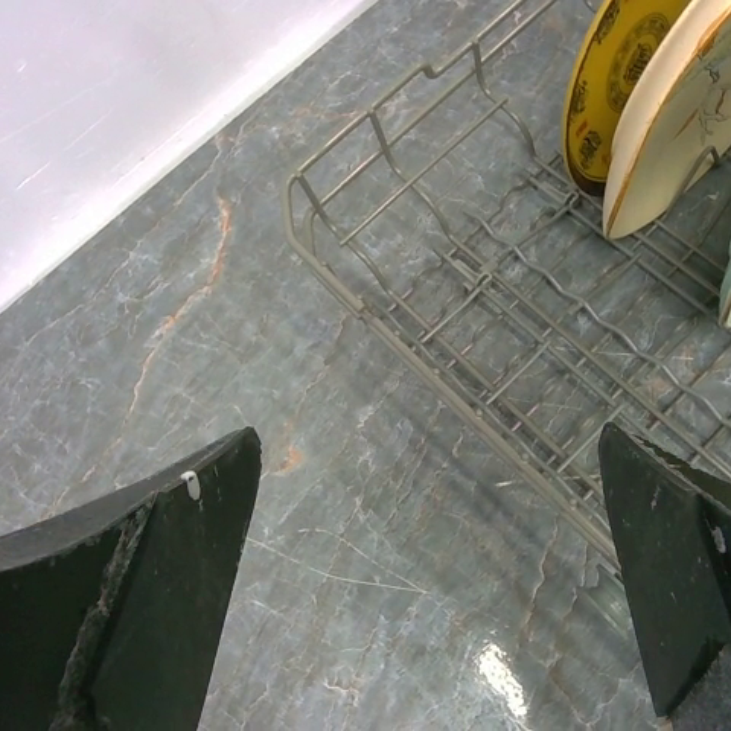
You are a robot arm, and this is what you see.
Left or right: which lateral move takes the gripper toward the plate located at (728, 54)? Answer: right
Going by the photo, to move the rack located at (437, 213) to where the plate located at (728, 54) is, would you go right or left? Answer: right
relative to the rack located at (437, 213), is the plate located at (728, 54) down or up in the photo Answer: up
